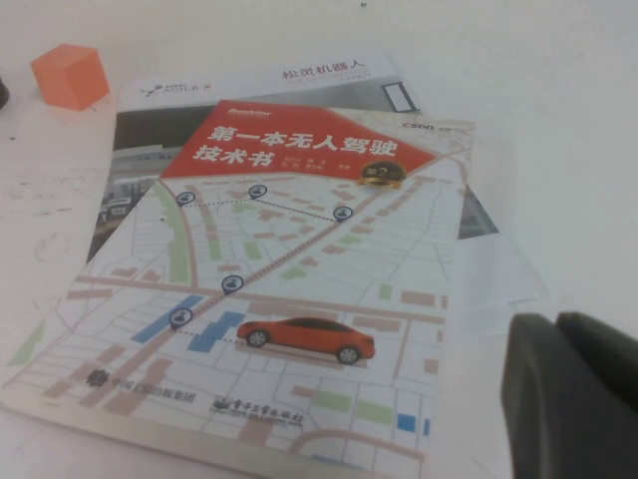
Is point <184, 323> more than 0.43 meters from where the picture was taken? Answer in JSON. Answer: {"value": false}
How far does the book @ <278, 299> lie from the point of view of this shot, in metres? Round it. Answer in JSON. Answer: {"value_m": 0.28}
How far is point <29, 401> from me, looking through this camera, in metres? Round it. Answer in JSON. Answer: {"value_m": 0.26}
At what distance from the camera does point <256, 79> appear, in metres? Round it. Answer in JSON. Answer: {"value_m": 0.48}
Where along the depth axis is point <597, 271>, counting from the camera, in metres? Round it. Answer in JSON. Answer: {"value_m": 0.30}
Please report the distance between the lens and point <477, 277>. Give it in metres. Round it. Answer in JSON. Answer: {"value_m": 0.30}
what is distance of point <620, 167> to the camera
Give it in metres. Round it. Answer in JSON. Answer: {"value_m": 0.36}
